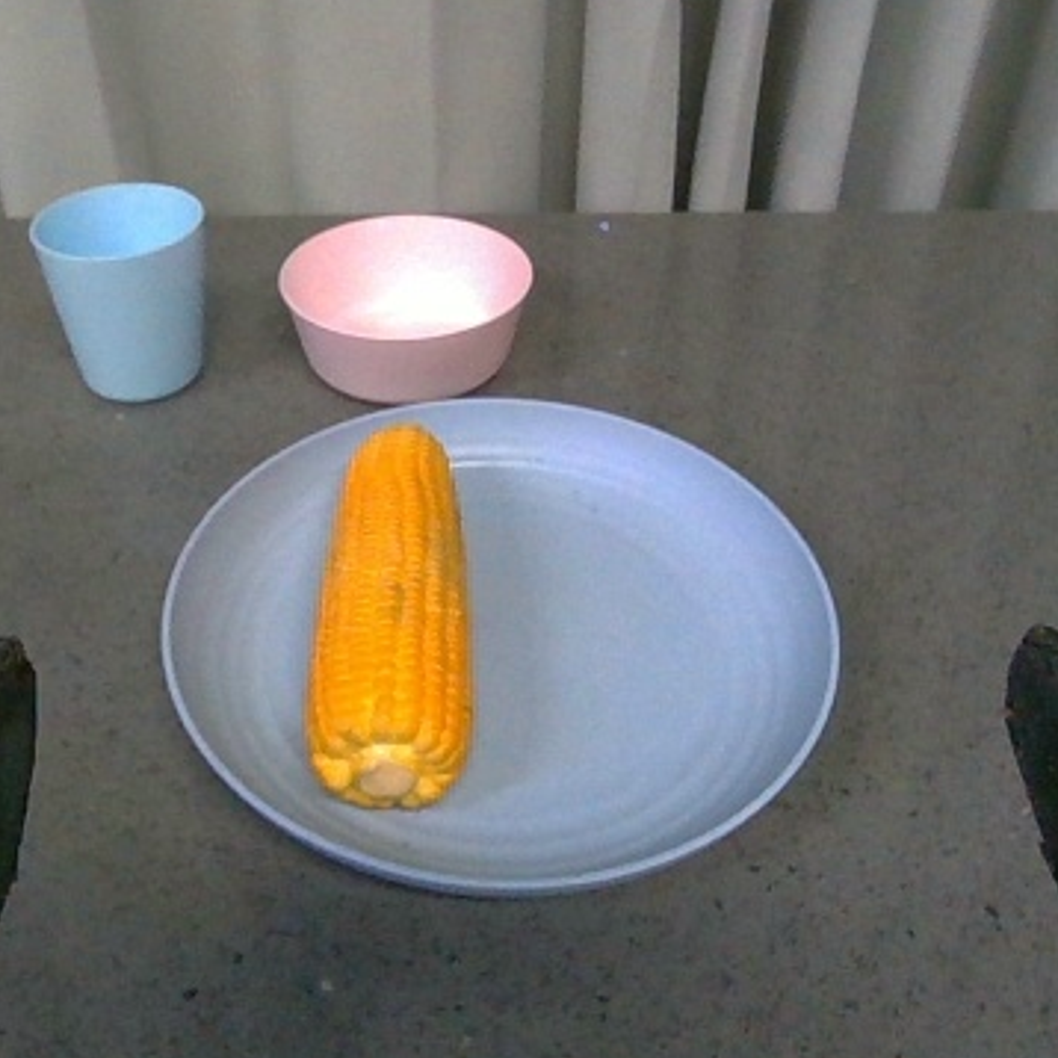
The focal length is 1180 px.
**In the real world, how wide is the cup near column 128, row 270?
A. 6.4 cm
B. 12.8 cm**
A

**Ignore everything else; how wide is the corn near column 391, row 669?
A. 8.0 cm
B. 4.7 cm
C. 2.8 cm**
B

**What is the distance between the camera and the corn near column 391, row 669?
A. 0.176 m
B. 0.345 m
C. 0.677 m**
B

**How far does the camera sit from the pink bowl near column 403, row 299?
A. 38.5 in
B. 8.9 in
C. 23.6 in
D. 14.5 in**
C

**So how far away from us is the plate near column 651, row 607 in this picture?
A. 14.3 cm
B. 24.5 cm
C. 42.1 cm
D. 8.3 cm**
C

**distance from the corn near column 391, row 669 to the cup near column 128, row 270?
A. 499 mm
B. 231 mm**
B

